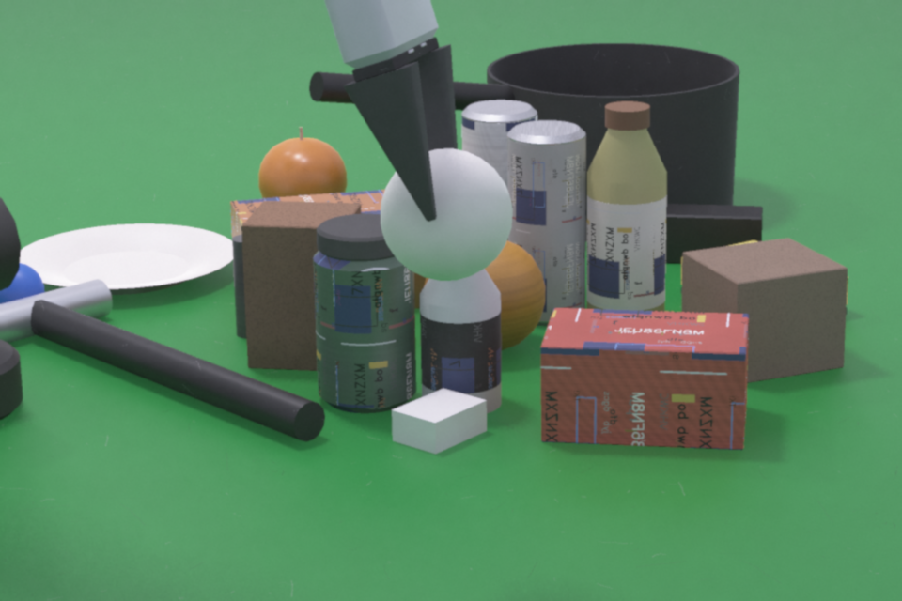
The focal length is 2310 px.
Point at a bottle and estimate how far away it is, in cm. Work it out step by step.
Pixel: (627, 215)
Edge pixels: (587, 205), (665, 206)
Size in the image = √((665 - 587)² + (206 - 205)²) = 78 px
True size ≈ 5.2 cm
Distance = focal length × true size / size in the image = 2310 × 5.2 / 78 = 154.0 cm
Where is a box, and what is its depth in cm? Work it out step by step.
Pixel: (645, 378)
Edge pixels: (541, 375), (746, 381)
Size in the image = √((746 - 541)² + (381 - 375)²) = 205 px
True size ≈ 12.0 cm
Distance = focal length × true size / size in the image = 2310 × 12.0 / 205 = 135.2 cm
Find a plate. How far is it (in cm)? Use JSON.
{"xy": [129, 256], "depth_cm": 174.6}
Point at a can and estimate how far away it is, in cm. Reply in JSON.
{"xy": [551, 207], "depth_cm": 155.8}
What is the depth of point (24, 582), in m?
1.205
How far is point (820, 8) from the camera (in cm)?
265.3
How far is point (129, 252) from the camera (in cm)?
175.8
